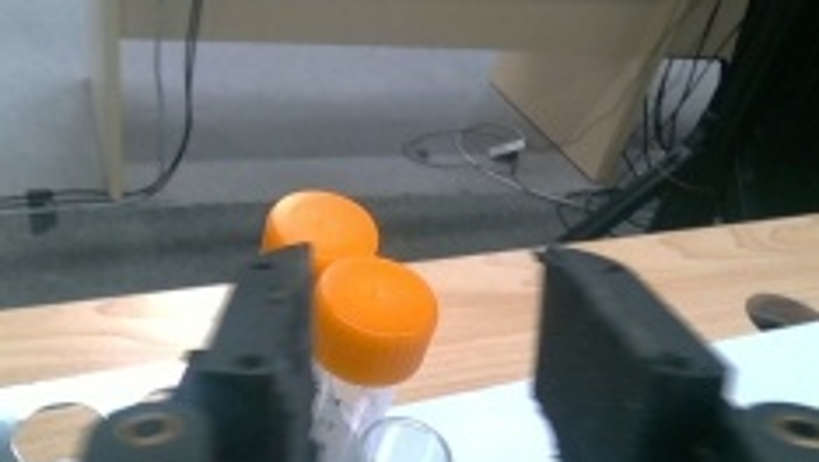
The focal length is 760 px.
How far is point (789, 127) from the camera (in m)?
1.307
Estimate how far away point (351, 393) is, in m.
0.121
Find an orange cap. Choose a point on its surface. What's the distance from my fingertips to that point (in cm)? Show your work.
Where the fingertips would meet: at (418, 340), depth ~ 11.2 cm
Orange cap: at (372, 295), depth ~ 12.3 cm
Forward = object depth - fingertip depth = 12.3 - 11.2 = 1.1 cm
Right of the fingertips ~ -0.6 cm
Down from the fingertips ~ -0.7 cm
Distance = sqrt(forward**2 + right**2 + down**2) = sqrt(1.1**2 + (-0.6)**2 + (-0.7)**2) = 1.4 cm
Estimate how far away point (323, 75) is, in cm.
214.2
